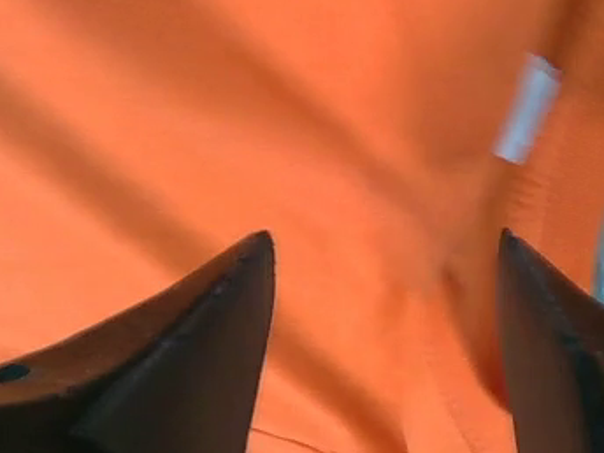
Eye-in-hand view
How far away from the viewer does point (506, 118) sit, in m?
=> about 0.184 m
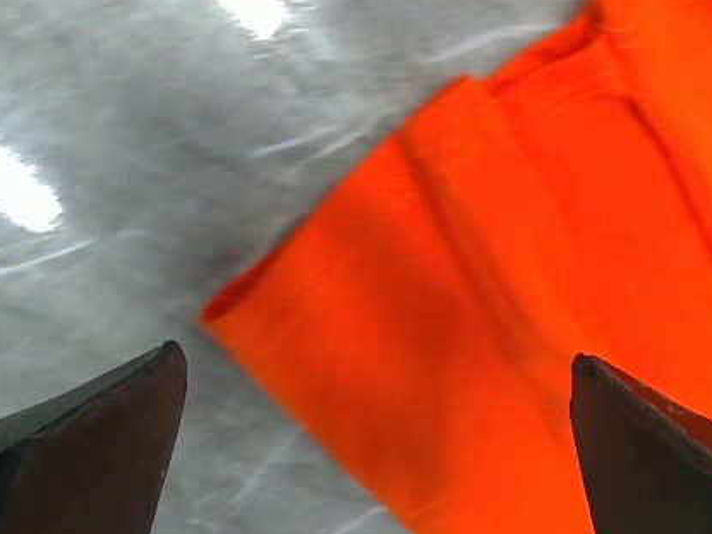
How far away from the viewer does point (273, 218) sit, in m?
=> about 0.197 m
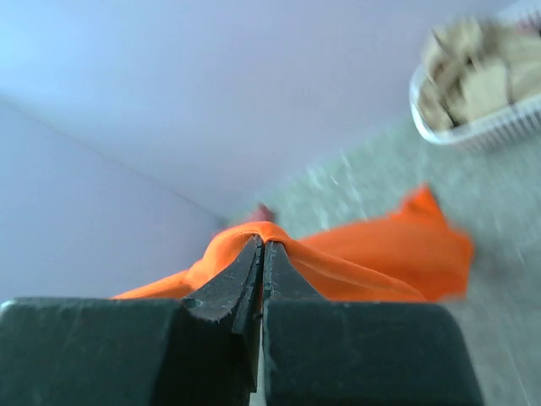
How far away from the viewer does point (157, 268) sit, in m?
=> about 1.031 m
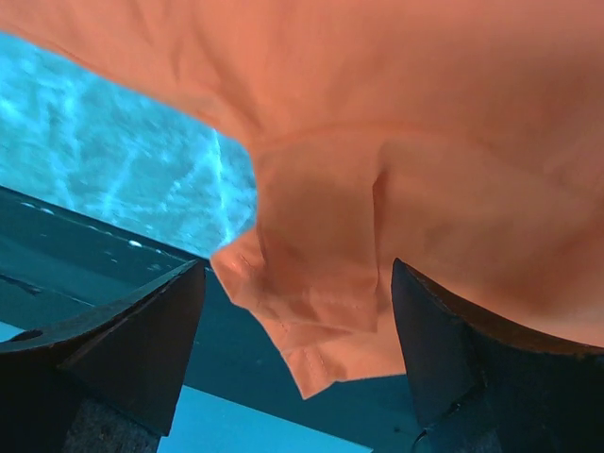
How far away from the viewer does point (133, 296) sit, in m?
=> about 0.104 m
